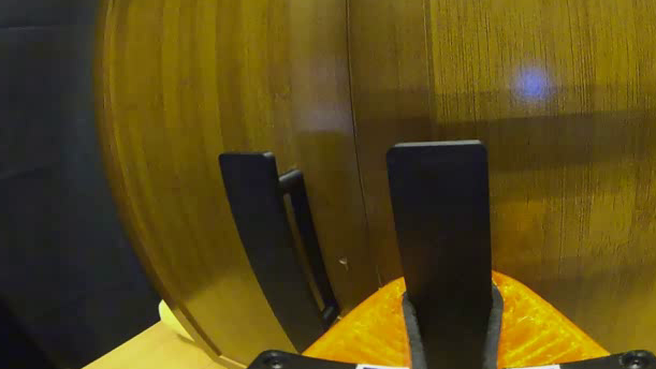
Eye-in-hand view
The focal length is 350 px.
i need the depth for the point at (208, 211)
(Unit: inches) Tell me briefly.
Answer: Measured from the camera, the point at (208, 211) is 8.3 inches away.
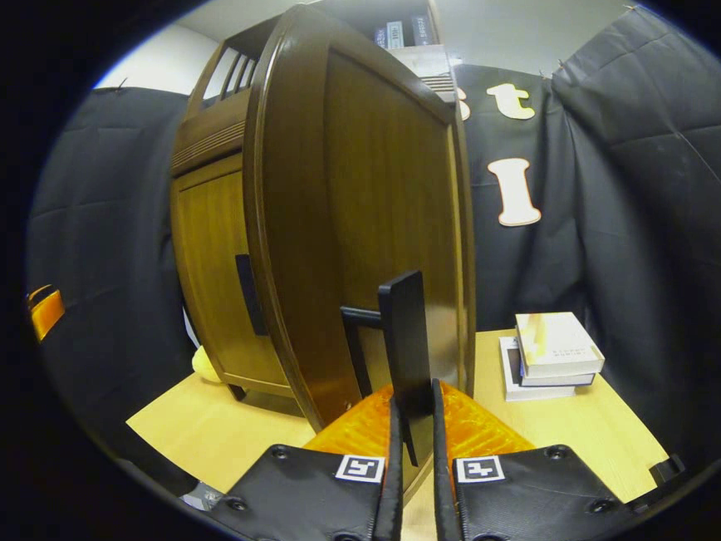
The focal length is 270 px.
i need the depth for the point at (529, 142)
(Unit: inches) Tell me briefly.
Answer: Measured from the camera, the point at (529, 142) is 34.0 inches away.
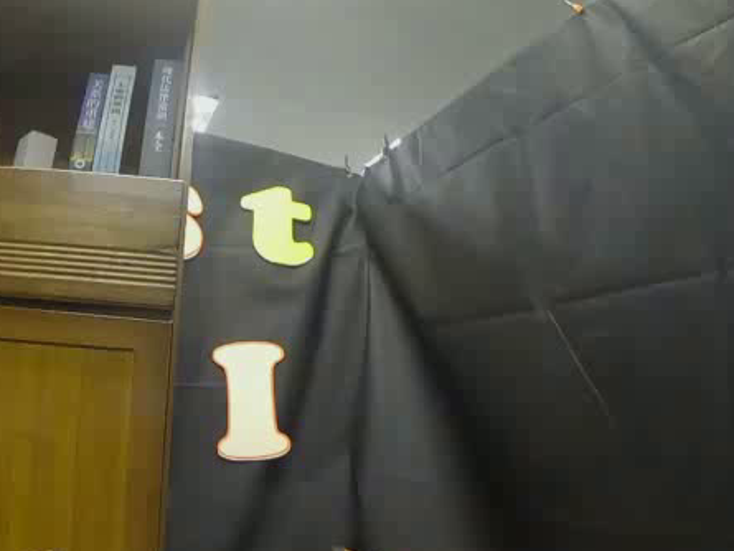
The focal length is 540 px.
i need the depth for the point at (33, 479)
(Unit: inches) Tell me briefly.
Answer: Measured from the camera, the point at (33, 479) is 14.5 inches away.
